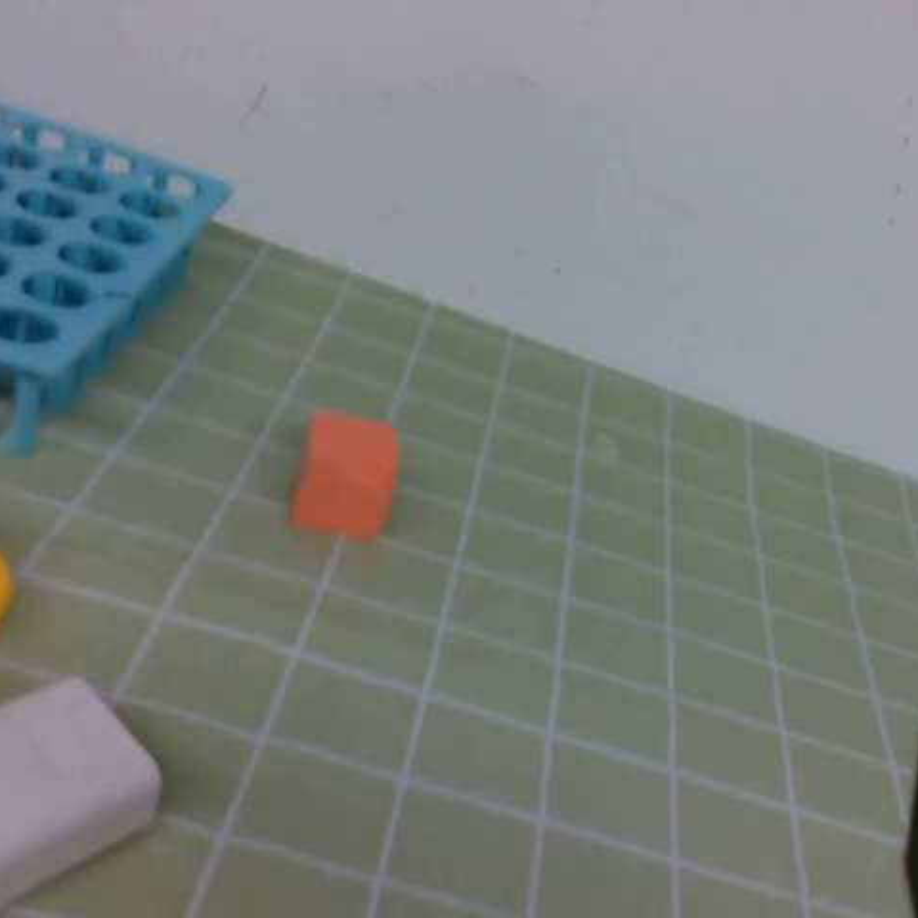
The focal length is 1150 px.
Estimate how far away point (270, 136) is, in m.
0.644
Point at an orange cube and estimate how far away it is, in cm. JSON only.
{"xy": [349, 473], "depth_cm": 46.8}
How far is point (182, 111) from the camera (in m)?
0.644
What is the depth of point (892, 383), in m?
0.675
